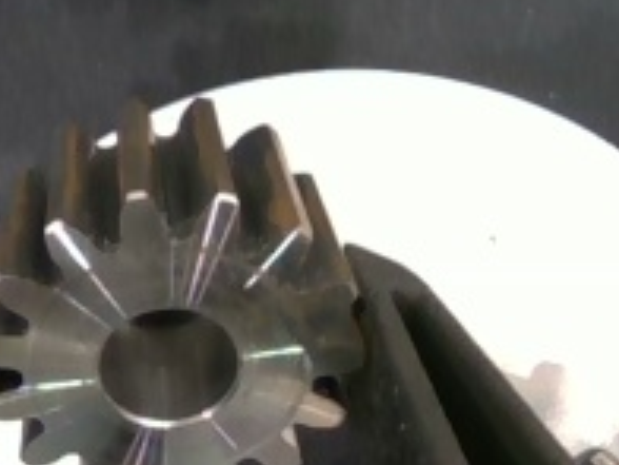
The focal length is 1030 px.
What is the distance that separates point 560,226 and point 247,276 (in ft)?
0.218

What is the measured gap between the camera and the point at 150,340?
0.381ft

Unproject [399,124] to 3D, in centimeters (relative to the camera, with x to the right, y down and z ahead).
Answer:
(1.2, -1.5, 15.5)

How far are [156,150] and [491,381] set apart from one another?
4.6 centimetres

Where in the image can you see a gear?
(162, 343)

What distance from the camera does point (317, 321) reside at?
0.111 meters

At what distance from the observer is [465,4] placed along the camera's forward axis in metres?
0.158

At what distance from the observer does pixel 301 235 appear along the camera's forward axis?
0.360ft

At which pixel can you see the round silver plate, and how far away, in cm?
(617,302), 16.4 cm

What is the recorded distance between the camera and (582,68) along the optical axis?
0.530 ft

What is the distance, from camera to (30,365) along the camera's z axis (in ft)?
0.352

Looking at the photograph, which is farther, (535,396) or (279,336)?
(535,396)

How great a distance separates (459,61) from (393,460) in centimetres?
7.4

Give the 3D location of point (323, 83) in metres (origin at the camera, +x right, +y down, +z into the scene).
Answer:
(0.001, -0.021, 0.153)

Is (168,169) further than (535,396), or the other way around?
(535,396)

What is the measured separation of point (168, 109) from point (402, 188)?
0.036m

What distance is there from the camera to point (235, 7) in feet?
0.507

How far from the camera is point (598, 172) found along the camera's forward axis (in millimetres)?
160
